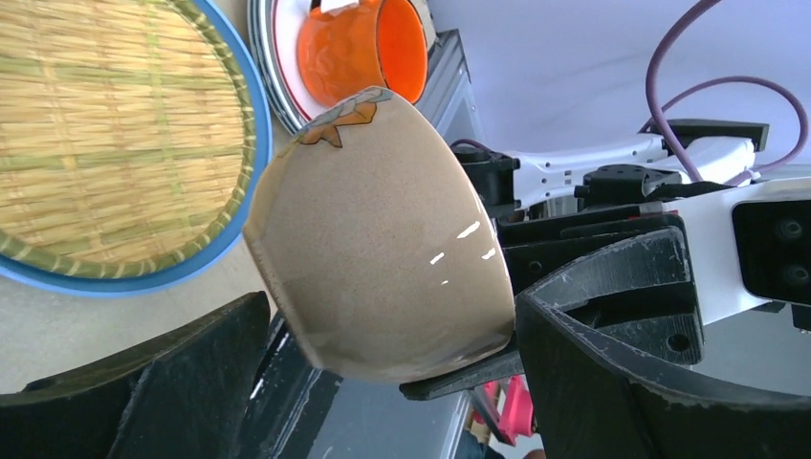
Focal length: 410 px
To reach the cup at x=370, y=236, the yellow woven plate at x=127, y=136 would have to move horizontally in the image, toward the right.
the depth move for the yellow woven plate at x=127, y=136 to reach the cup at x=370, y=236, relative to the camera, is closer
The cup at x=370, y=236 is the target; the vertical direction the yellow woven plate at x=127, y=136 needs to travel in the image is down.
